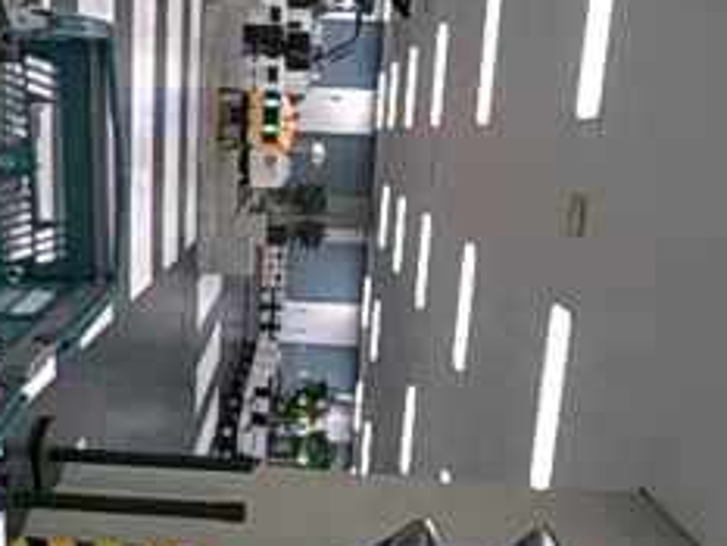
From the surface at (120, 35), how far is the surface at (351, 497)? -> 2.60m
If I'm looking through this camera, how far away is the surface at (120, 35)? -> 3.43m
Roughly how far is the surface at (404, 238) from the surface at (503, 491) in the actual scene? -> 6.88m
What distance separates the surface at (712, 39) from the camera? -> 3.01m
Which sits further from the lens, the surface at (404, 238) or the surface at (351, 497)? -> The surface at (404, 238)
